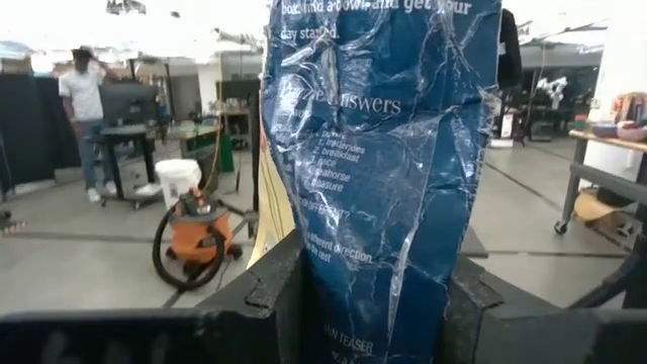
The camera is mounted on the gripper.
The camera sees the printed narrow side panel @ 379,243 at a depth of 70 millimetres.
The camera sees the surface at 368,172 at a depth of 70 millimetres.
The camera sees the surface at 434,93 at a depth of 67 millimetres.
The camera sees the surface at 418,86 at a depth of 67 millimetres.
The camera sees the surface at 319,259 at a depth of 76 millimetres.
The camera sees the surface at 631,146 at a depth of 1219 millimetres.
The depth of the surface at 395,160 is 69 millimetres.
